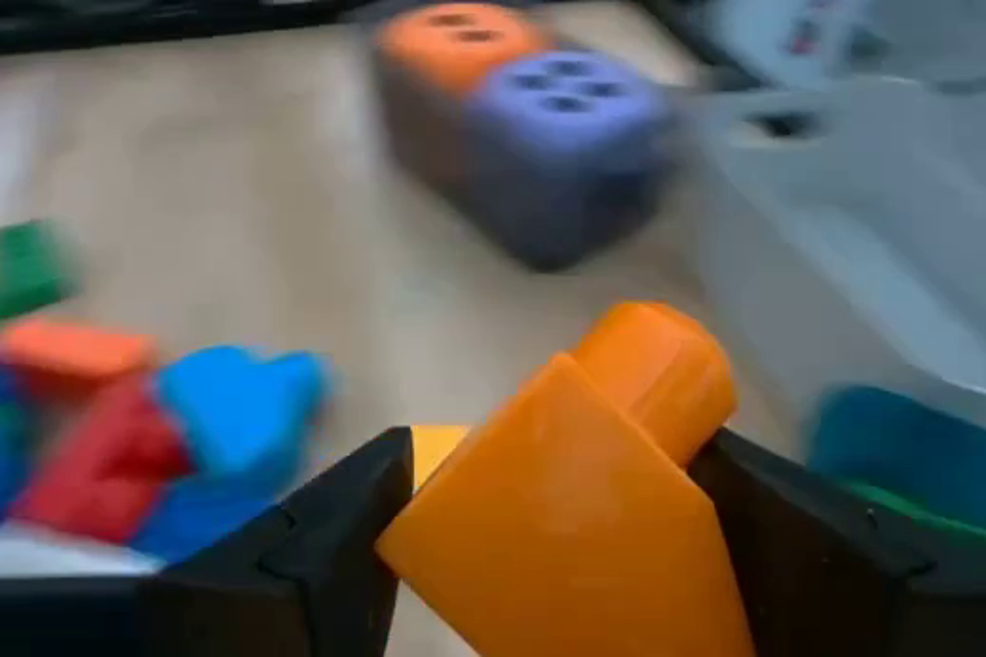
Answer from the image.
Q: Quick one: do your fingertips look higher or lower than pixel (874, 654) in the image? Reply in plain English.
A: The fingertips are higher in the image.
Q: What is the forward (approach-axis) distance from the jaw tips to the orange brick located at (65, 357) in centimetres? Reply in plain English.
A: Around 14.4 cm to go.
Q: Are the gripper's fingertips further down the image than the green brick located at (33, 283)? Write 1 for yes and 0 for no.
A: 1.
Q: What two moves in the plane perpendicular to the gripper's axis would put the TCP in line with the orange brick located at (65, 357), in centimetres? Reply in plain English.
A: It's 19.0 cm left and 3.9 cm down.
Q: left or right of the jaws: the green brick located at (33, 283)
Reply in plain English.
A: Easy: left.
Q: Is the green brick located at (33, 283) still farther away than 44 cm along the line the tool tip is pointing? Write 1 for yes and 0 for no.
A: 0
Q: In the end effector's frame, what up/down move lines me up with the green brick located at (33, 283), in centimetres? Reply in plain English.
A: You'd move 2.4 cm down.
